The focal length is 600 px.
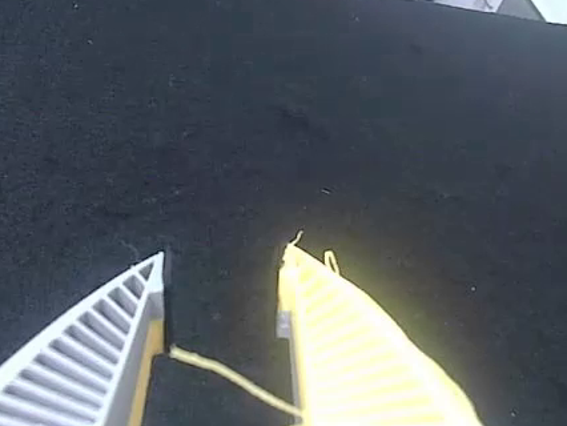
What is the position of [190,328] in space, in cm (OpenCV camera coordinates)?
(-3.4, 4.2, 22.5)

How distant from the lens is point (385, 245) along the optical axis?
10.77 inches

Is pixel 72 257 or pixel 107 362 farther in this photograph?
pixel 72 257

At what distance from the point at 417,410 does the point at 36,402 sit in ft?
0.175

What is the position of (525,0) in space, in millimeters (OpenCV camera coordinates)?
(556, -491, 1423)

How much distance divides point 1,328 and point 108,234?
0.178 feet

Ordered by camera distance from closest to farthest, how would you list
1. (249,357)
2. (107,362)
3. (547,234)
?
(107,362), (249,357), (547,234)

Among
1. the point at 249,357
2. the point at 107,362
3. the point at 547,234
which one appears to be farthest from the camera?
the point at 547,234

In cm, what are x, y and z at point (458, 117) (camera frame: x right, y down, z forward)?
(9.9, -5.4, 34.9)

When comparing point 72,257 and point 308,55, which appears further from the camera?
point 308,55

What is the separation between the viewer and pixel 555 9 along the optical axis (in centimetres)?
131.1

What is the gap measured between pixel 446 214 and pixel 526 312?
0.055 metres

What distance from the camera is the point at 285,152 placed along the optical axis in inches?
11.75

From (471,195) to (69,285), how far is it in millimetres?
196

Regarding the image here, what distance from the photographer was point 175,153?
0.922ft

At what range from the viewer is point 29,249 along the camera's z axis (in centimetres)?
23.0

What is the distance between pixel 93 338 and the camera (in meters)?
0.094

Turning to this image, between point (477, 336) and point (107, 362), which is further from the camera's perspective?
point (477, 336)

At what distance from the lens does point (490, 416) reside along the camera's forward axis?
0.758 feet

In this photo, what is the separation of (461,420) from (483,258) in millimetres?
204

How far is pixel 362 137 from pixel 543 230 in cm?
9.7

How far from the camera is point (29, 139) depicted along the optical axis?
26.8 cm

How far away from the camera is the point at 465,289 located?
0.268 meters
